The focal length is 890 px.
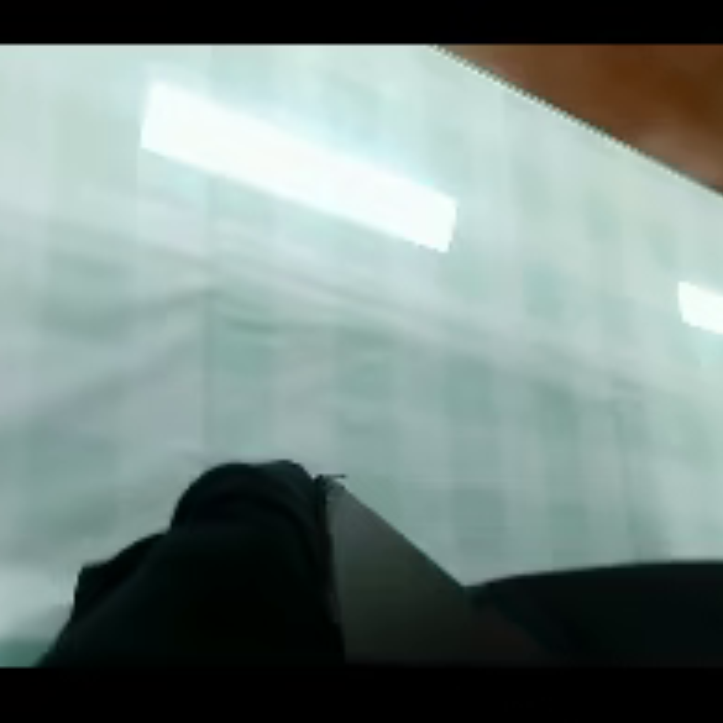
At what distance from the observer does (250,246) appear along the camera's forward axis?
43.5cm

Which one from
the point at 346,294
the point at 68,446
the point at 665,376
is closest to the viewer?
the point at 68,446

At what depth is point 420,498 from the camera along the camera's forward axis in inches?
17.98

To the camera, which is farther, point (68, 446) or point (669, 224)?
point (669, 224)

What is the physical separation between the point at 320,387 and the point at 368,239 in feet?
0.322

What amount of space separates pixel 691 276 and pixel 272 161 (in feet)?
1.241

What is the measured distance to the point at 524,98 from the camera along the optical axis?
621mm

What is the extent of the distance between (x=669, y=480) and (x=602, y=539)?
90mm

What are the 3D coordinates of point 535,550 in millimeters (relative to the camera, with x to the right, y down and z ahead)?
(96, 105, 498)

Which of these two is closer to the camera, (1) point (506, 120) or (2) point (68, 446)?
(2) point (68, 446)

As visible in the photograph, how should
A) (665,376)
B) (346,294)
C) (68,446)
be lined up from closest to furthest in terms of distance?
(68,446) < (346,294) < (665,376)

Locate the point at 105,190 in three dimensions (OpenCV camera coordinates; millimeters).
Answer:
(-114, -76, 394)

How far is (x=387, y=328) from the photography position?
477mm

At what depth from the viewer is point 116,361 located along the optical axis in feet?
1.230

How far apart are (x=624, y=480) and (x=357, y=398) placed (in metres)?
0.213

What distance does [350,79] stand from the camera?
0.516 metres

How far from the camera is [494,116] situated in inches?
23.37

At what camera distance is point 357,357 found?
457 millimetres

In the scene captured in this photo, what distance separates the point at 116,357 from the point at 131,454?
0.042m

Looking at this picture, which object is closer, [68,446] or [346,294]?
[68,446]

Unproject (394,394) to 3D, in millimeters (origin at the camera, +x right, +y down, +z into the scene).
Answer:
(17, 17, 466)

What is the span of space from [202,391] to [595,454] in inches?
10.69

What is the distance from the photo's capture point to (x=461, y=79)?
581 millimetres
